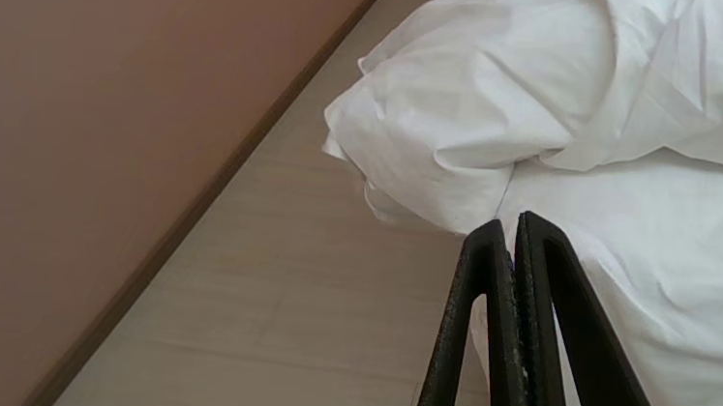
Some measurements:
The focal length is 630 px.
- range to point (80, 110): 1.082m
- depth reading for point (264, 316): 1.167m
- point (662, 326) range from camera: 0.432m
- farther item, point (194, 179) vs point (142, 354): point (194, 179)
- distance from point (264, 316) to point (135, 136): 0.395m
